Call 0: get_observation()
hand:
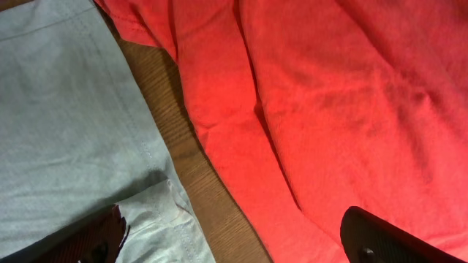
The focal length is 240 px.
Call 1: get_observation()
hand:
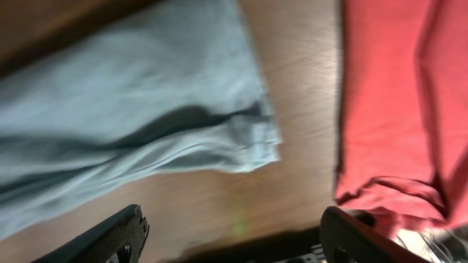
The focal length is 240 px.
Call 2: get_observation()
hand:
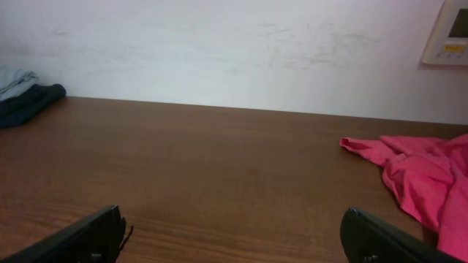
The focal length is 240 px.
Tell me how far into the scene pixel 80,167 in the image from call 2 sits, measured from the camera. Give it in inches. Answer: 15.7 inches
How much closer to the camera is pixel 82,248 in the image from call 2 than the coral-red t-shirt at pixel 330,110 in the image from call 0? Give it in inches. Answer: 5.3 inches
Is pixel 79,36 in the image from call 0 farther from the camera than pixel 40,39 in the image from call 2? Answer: No
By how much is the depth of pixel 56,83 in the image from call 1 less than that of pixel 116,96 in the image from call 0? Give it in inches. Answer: 1.1 inches
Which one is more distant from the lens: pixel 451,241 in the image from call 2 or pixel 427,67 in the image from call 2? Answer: Pixel 427,67 in the image from call 2
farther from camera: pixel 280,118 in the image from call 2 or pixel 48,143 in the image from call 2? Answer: Pixel 280,118 in the image from call 2
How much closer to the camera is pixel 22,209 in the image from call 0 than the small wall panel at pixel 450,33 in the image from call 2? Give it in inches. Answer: 11.6 inches
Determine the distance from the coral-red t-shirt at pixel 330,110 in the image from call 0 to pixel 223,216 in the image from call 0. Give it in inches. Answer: 5.2 inches
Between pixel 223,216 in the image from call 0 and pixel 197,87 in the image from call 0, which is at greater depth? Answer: Pixel 223,216 in the image from call 0
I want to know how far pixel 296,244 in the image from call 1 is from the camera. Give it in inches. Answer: 13.3 inches
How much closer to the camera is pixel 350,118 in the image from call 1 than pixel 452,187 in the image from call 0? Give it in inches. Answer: 2.5 inches
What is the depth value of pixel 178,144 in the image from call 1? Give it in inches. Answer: 7.6 inches
